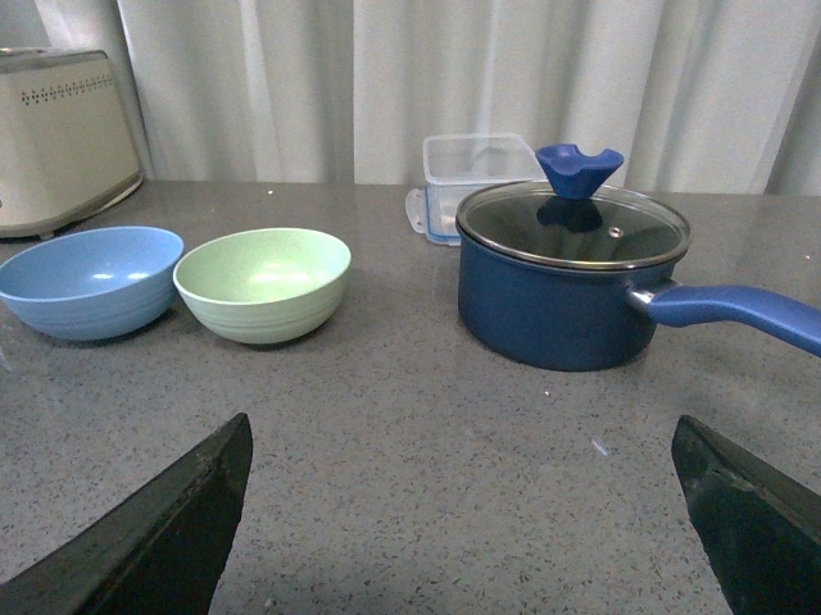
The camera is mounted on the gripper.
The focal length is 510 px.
<question>Along the gripper's forward direction, how far do the fingertips have left to the dark navy pot at (x=571, y=277)?</question>
<answer>0.211m from the fingertips.</answer>
<question>lateral offset of the dark navy pot at (x=571, y=277) from the gripper fingers?</question>
<answer>About 0.091m right, I think.</answer>
